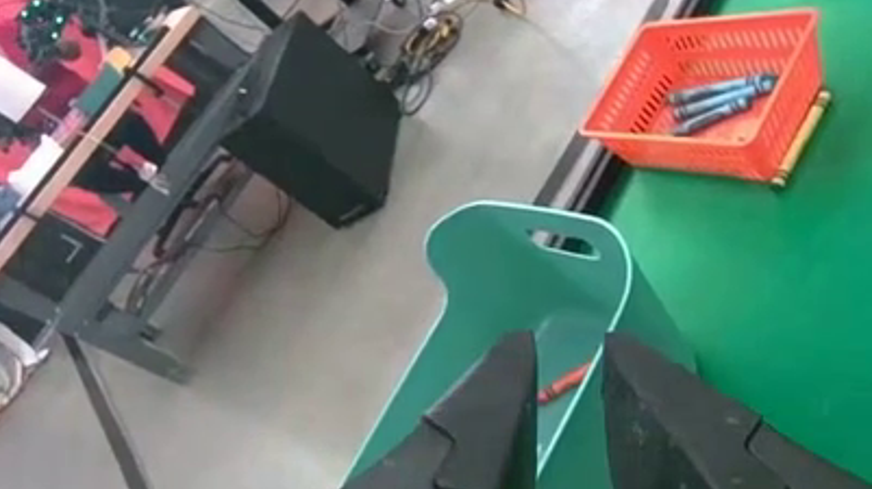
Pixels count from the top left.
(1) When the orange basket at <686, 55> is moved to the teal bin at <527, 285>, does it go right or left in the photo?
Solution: left
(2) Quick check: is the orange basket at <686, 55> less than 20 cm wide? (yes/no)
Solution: Yes.
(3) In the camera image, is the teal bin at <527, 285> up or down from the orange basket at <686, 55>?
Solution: down
